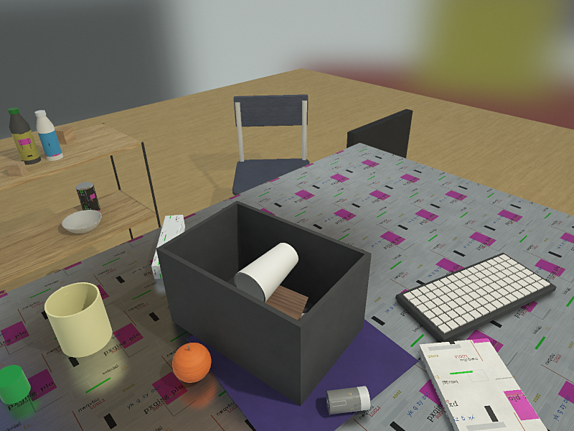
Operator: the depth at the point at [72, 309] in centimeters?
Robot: 77.8 centimeters from the camera.
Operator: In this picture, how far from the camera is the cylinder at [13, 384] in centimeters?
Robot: Maybe 65.0 centimeters.
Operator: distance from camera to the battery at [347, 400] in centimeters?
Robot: Looks like 62.3 centimeters.
